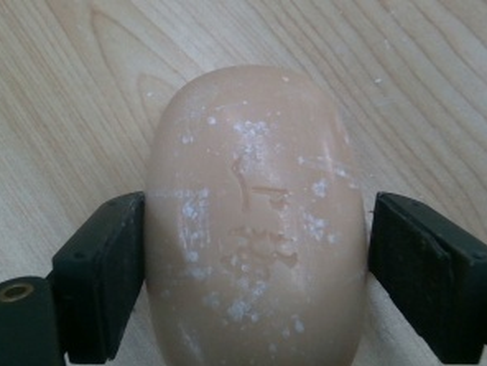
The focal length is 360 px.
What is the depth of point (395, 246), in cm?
8.1
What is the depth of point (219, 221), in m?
0.074
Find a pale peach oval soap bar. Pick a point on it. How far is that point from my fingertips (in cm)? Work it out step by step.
Where the fingertips would meet: pixel (259, 218), depth ≈ 11.2 cm
Pale peach oval soap bar: pixel (254, 220), depth ≈ 7.3 cm
Ahead = object depth - fingertip depth = 7.3 - 11.2 = -3.9 cm
Right of the fingertips ≈ -0.4 cm
Down from the fingertips ≈ -0.2 cm
Straight-line distance = √(ahead² + right² + down²) = √((-3.9)² + (-0.4)² + (-0.2)²) = 3.9 cm
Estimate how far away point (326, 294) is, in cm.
7.2
